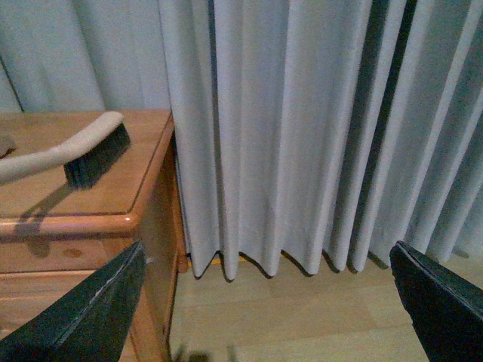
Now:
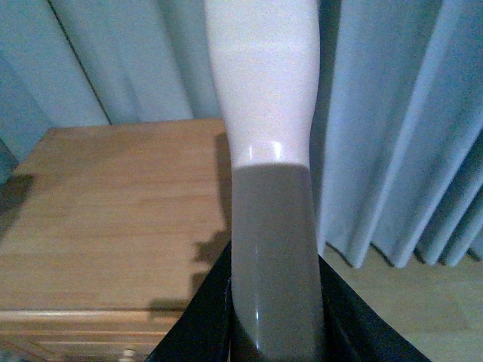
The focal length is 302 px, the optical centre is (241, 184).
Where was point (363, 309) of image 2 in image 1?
on the gripper
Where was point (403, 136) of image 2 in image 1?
[286, 127]
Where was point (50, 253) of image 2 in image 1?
out of view
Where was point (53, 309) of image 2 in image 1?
out of view
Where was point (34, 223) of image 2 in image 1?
out of view
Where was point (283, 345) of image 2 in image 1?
out of view
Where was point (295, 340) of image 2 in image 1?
out of view
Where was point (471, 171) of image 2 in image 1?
[352, 167]
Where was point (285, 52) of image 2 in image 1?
out of view
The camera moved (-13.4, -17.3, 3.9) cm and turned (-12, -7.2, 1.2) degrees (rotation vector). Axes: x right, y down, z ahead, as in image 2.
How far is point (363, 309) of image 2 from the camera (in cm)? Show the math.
In image 1: it moves with the camera, so can't triangulate
Depth by eye ≈ 6.8 cm
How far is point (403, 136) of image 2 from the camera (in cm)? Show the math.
In image 1: (286, 127)
Lens distortion: small
With the camera's turn undone = (286, 127) rotated by (12, 7.2, -1.2) degrees = (328, 53)
Disparity in y = 53 − 136 = -83 px
Pixels from centre = 53 − 184 = -131 px
Depth = (focal length × move down − pixels from centre × move ahead) / disparity = (302 × (-17.3) − (-131) × 3.9) / (-83) = (-5224.6 − (-510.9)) / (-83) = -4713.7 / (-83) = 56.8 cm
